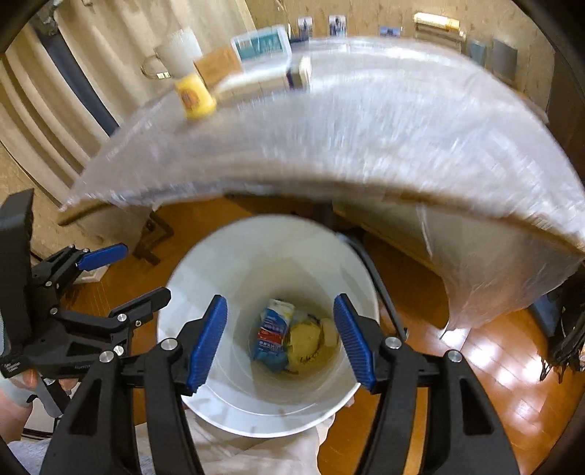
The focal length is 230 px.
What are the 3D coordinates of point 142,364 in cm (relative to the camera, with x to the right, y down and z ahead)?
(-5.3, 4.5, 6.5)

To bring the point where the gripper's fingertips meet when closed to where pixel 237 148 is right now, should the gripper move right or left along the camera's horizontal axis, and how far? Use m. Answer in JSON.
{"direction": "left", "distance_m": 0.032}

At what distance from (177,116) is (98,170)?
6.06 inches

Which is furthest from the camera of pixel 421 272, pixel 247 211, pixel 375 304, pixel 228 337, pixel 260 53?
pixel 247 211

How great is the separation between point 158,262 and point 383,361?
1458 mm

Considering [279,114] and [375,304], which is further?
[375,304]

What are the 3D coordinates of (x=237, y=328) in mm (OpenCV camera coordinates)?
(-87, 165, 417)

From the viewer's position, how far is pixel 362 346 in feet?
0.240

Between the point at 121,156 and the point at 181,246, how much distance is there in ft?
3.766

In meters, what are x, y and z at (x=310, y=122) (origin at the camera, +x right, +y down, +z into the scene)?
(0.020, -0.085, 0.137)

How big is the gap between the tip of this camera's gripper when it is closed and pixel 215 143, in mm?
130

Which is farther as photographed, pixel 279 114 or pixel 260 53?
pixel 260 53

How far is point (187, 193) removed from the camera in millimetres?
141

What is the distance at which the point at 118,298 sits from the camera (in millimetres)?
1219

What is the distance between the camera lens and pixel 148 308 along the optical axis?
5.28 inches

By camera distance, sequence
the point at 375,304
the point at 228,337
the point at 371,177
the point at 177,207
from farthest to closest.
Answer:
the point at 177,207 → the point at 228,337 → the point at 375,304 → the point at 371,177

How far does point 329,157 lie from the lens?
116 mm

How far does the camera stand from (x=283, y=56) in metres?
0.242

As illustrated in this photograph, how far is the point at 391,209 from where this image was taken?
0.636 metres

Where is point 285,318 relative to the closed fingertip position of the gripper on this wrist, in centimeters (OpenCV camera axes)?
(0.6, 11.0, 30.2)

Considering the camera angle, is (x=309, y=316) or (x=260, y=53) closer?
(x=260, y=53)

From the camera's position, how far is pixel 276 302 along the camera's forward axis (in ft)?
1.442

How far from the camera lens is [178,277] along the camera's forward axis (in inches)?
11.67

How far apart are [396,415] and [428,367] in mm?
30

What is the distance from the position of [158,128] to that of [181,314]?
0.861ft

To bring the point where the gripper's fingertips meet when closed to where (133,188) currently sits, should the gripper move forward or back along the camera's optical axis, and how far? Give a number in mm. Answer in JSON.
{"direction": "forward", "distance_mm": 35}

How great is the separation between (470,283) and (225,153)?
1.595 ft
